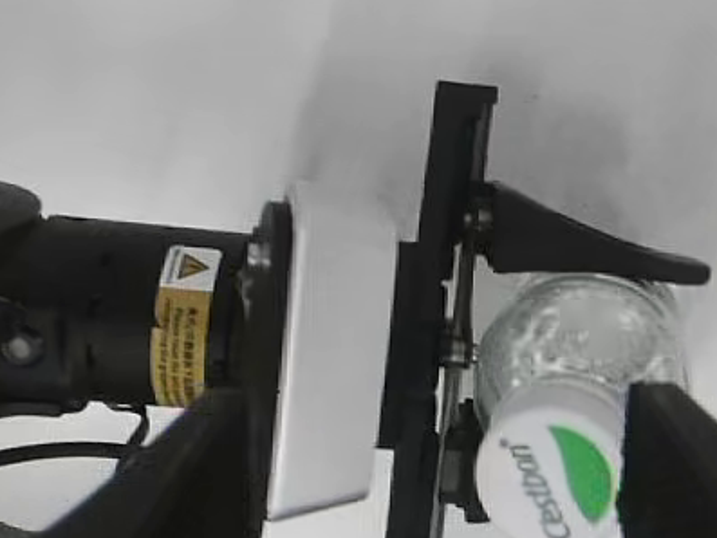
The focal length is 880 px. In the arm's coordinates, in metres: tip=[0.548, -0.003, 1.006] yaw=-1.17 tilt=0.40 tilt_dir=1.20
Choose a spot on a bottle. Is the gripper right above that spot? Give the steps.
Bottle: at (578, 342)
Going straight down, the gripper lands at: (567, 287)
Offset right in the picture ≈ 0.004 m
Offset up in the picture ≈ -0.013 m
Picture right, in the arm's axes = (cos(yaw), sin(yaw)) = (cos(-1.17), sin(-1.17)) = (0.390, -0.921)
Picture up, in the arm's axes = (-sin(yaw), cos(yaw)) = (0.921, 0.390)
Move = offset right × picture right + offset up × picture up = 0.004 × (0.390, -0.921) + (-0.013) × (0.921, 0.390) = (-0.010, -0.009) m
New position = tip + move = (0.548, -0.003) + (-0.010, -0.009) = (0.538, -0.012) m
Distance to move = √((-0.010)² + (-0.009)²) = 0.013 m
Lined up (within 0.02 m)? 0.013 < 0.02, so yes
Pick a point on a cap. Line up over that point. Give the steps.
Cap: at (553, 486)
Going straight down, the gripper lands at: (567, 287)
Offset right in the picture ≈ 0.007 m
Offset up in the picture ≈ -0.026 m
Picture right, in the arm's axes = (cos(yaw), sin(yaw)) = (cos(-1.17), sin(-1.17)) = (0.390, -0.921)
Picture up, in the arm's axes = (-sin(yaw), cos(yaw)) = (0.921, 0.390)
Move = offset right × picture right + offset up × picture up = 0.007 × (0.390, -0.921) + (-0.026) × (0.921, 0.390) = (-0.021, -0.017) m
New position = tip + move = (0.548, -0.003) + (-0.021, -0.017) = (0.527, -0.020) m
Distance to move = √((-0.021)² + (-0.017)²) = 0.027 m
Lined up to begin with (within 0.02 m)? 0.027 ≥ 0.02, so no
